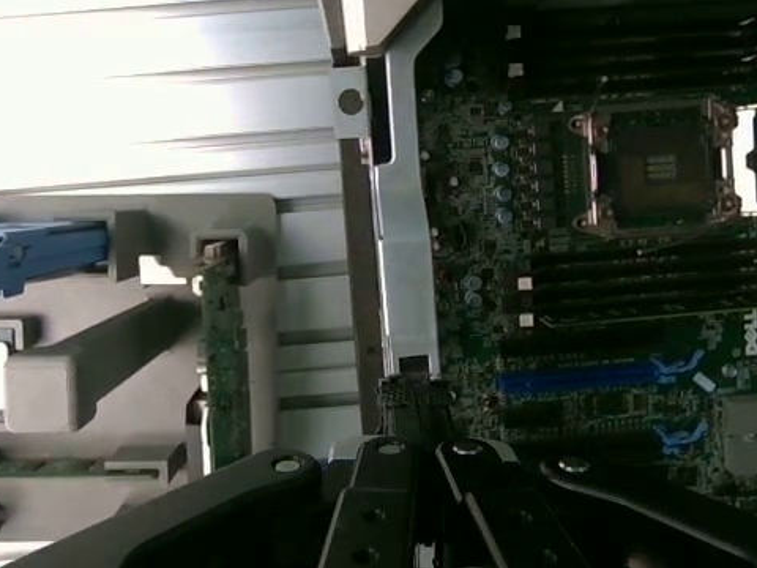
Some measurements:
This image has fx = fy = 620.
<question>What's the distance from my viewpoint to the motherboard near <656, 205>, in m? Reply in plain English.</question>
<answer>In this image, the depth of the motherboard near <656, 205> is roughly 0.351 meters.</answer>
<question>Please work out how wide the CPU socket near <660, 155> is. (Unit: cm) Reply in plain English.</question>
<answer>From the image, the width of the CPU socket near <660, 155> is estimated at 8.2 centimeters.</answer>
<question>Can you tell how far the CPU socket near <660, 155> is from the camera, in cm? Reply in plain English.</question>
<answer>Relative to the camera, the CPU socket near <660, 155> sits at a depth of 34.9 centimeters.</answer>
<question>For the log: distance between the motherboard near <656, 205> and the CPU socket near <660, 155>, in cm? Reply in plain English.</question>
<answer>A straight line from the motherboard near <656, 205> to the CPU socket near <660, 155> would be 2.9 centimeters long.</answer>
